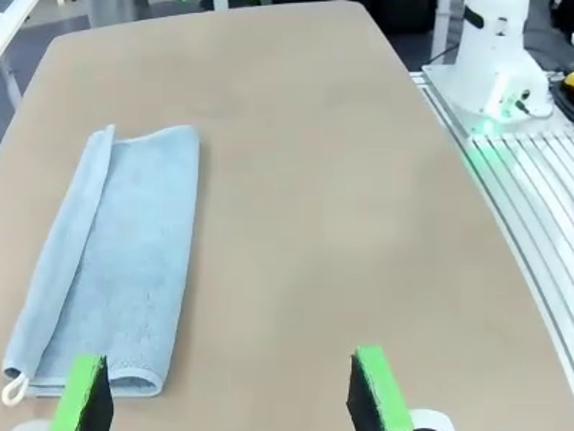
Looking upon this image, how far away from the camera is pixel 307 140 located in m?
0.633

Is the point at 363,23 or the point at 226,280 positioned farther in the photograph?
the point at 363,23

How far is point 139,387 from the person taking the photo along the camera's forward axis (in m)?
0.401

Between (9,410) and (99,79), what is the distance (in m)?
0.549

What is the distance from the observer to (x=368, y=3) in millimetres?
2014

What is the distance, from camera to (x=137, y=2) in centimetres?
195.2

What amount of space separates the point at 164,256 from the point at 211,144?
18.5 cm

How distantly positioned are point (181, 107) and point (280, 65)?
175 millimetres

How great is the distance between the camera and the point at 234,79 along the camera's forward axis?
741 mm

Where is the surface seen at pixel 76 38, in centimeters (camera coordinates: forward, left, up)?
(89.4, 39.2, 34.1)

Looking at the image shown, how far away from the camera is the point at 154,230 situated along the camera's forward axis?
0.526 metres

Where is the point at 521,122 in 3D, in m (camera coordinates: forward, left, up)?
(0.870, -0.426, 0.167)

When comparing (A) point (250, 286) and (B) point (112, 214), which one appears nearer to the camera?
(A) point (250, 286)

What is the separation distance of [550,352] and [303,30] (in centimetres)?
65.7

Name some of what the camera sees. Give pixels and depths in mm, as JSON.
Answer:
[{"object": "towel", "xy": [109, 257], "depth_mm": 500}]

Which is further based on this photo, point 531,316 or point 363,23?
point 363,23

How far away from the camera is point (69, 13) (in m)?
3.246

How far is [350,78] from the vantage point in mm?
738
